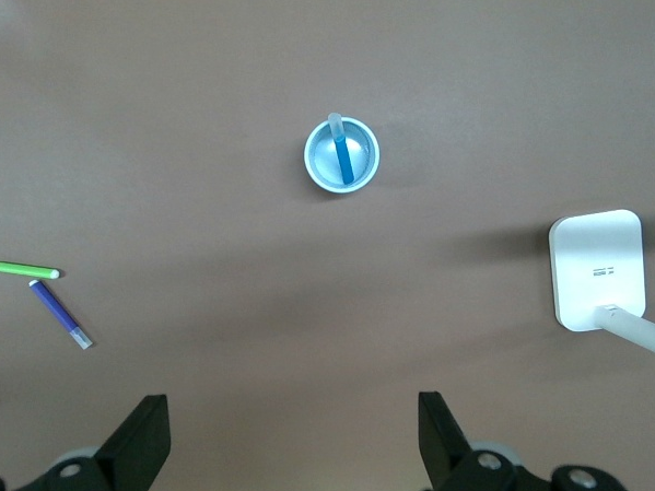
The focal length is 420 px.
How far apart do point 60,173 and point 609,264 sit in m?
0.808

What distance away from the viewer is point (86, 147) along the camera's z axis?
2.027ft

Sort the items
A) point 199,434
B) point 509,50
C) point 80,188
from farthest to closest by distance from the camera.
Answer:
point 199,434 > point 80,188 > point 509,50

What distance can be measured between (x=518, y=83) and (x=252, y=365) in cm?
56.5

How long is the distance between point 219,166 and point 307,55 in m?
0.200

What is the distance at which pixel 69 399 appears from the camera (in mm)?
683

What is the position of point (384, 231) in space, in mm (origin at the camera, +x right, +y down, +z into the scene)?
(83, -21, 619)

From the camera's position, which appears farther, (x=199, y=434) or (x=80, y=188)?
(x=199, y=434)

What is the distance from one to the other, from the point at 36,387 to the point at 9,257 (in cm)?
21.8

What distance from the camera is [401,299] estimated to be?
0.633 meters

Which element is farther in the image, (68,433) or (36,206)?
(68,433)

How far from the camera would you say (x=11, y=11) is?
0.593m

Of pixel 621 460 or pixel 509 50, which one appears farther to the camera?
pixel 621 460

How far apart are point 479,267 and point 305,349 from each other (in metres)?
0.288

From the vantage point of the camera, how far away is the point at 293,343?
65.1cm

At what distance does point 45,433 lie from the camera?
694 millimetres

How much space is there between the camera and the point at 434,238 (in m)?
0.617

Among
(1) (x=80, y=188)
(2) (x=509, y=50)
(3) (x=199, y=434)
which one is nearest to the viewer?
(2) (x=509, y=50)

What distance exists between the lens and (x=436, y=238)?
2.024 ft

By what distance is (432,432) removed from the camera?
5.07 inches

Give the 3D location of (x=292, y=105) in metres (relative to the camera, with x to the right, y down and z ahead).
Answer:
(-0.049, -0.198, 0.597)

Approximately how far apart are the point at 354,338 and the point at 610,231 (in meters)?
0.392

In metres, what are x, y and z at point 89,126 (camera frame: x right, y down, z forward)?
(-0.351, -0.175, 0.613)
